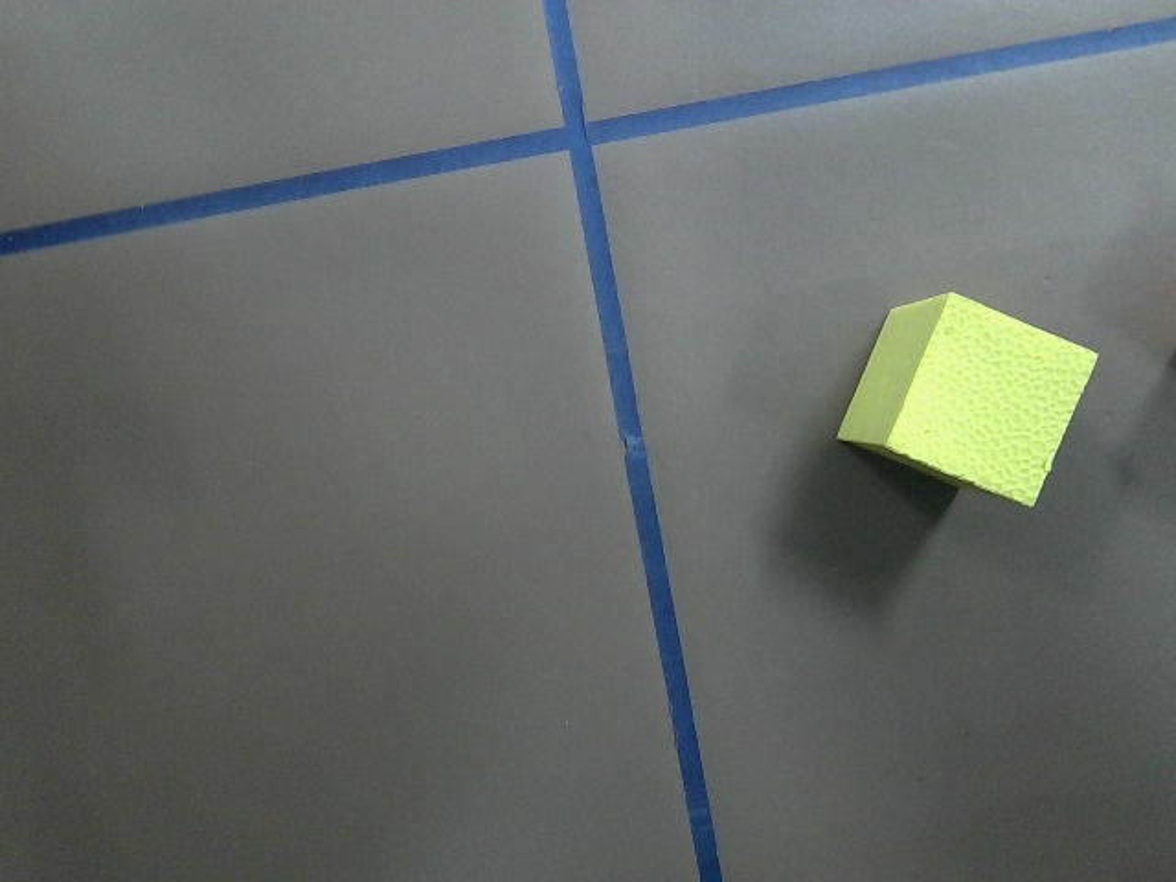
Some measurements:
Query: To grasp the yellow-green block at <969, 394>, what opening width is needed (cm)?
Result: approximately 8.1 cm
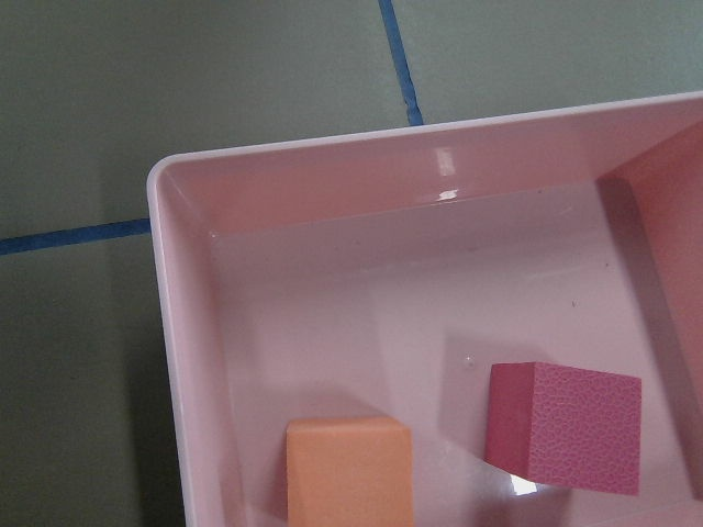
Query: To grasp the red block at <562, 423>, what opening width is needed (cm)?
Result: approximately 8.2 cm
